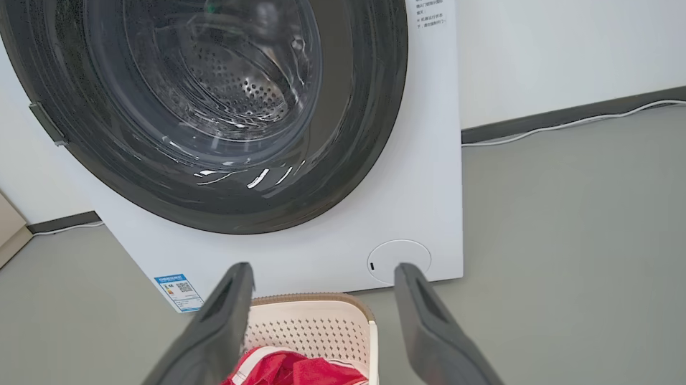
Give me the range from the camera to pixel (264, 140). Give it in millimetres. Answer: 485 millimetres
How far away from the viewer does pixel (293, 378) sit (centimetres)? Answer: 47.5 centimetres
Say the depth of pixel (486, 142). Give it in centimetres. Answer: 95.3 centimetres
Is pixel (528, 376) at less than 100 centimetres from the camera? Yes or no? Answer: yes
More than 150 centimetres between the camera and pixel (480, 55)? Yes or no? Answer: no
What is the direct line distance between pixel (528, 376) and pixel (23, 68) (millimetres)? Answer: 748 millimetres
